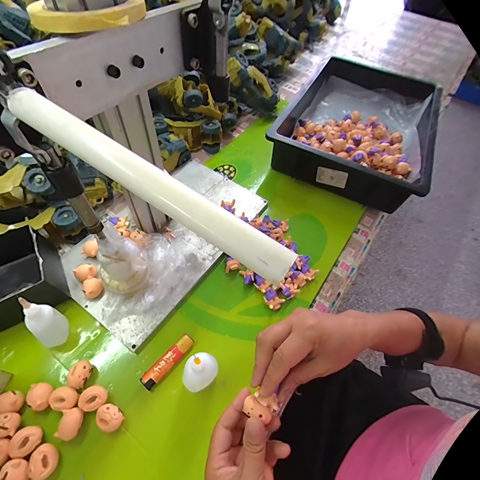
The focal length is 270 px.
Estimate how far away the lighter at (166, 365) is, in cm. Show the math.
Endpoints: (144, 385), (191, 338)
Physical size: about 9.2 cm
Size in pixels = sqrt((191 - 144)^2 + (385 - 338)^2) = 66 px
Distance = focal length * physical size / size in pixels = 270 * 9.2 / 66 = 37.6 cm
